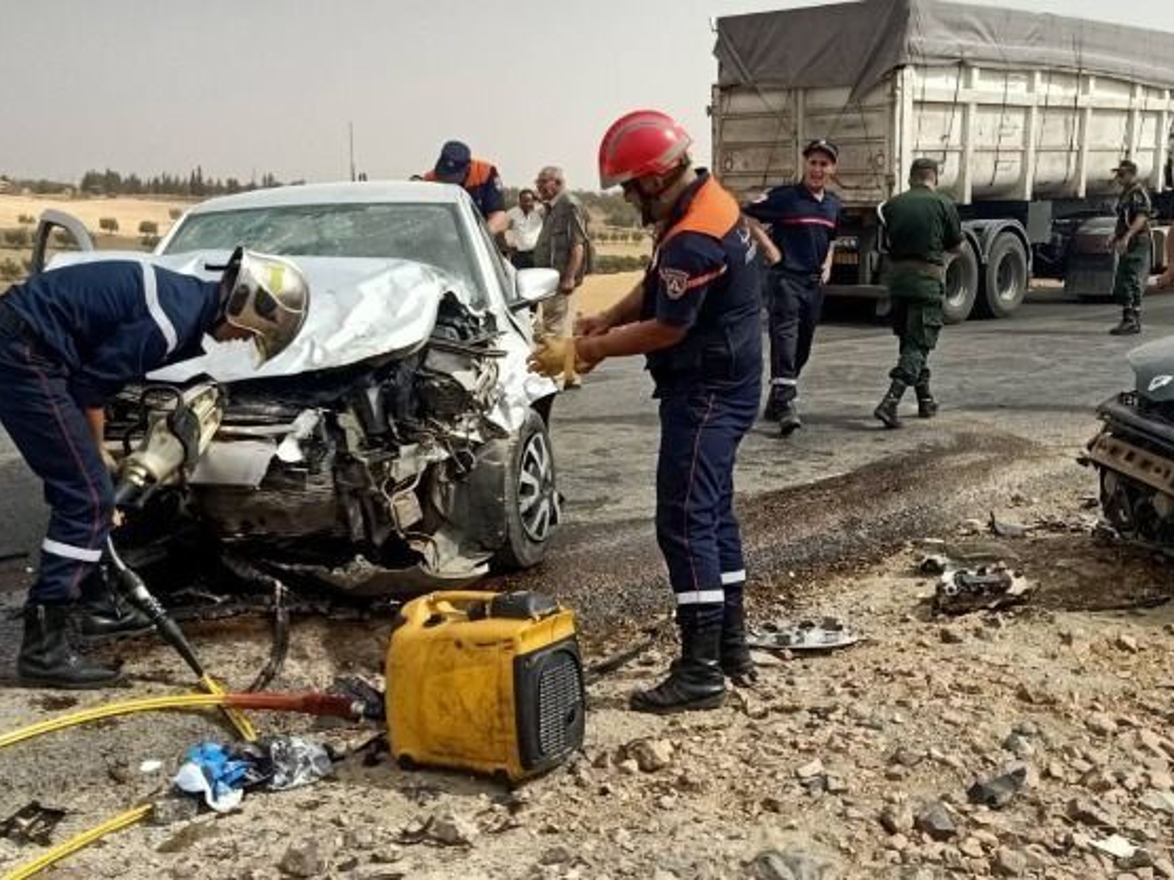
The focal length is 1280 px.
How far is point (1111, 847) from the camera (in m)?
3.17
